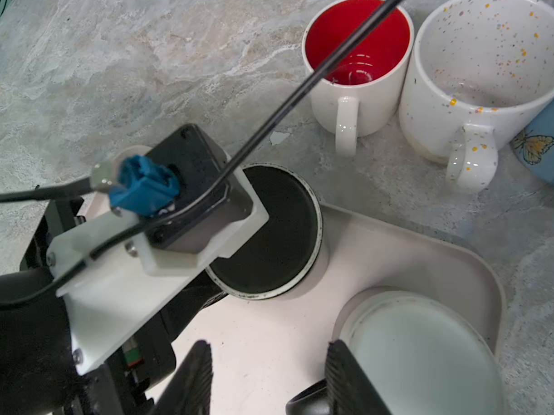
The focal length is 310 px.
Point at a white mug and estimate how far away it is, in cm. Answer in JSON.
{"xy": [494, 55], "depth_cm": 24.1}
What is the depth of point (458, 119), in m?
0.197
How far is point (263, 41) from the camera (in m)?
0.367
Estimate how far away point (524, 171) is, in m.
0.253
